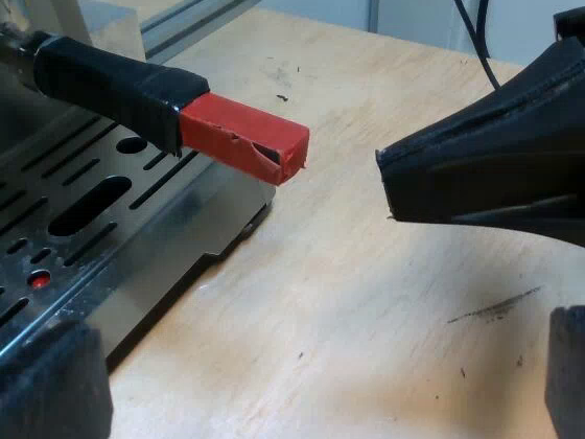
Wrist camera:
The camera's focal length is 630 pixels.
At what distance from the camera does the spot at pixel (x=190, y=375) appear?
I'd estimate 33.2cm.
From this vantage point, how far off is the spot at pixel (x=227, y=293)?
37.6cm or so.
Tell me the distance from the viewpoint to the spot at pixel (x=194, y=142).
Estimated at 24.4cm.
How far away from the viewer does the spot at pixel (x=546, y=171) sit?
Its depth is about 19.5cm.
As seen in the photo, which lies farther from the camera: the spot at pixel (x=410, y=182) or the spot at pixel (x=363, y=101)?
The more distant is the spot at pixel (x=363, y=101).
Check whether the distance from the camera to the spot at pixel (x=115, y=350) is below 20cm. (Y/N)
N
